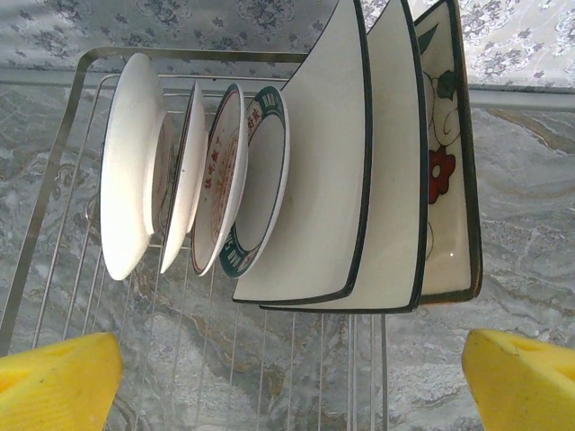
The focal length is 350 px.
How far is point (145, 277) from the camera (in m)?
0.41
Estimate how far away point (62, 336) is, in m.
0.39
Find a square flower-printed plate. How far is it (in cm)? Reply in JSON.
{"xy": [452, 278], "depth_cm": 19.9}
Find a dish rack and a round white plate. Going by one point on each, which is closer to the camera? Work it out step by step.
Dish rack: pixel (212, 363), depth ≈ 37.8 cm
Round white plate: pixel (268, 123), depth ≈ 32.7 cm
Depths: 32.7 < 37.8
Closer to the camera: round white plate
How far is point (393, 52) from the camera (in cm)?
23.9
